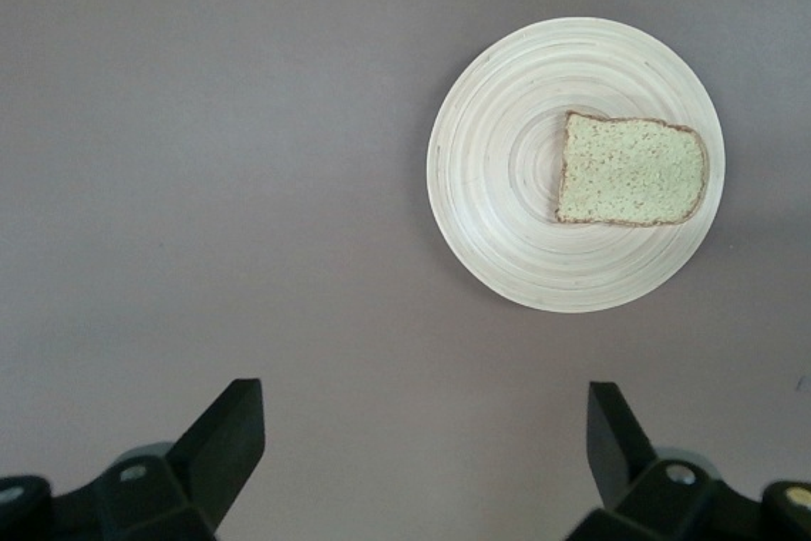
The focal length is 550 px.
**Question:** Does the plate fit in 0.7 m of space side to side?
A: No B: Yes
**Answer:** B: Yes

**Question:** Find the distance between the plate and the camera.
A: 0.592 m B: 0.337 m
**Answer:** A: 0.592 m

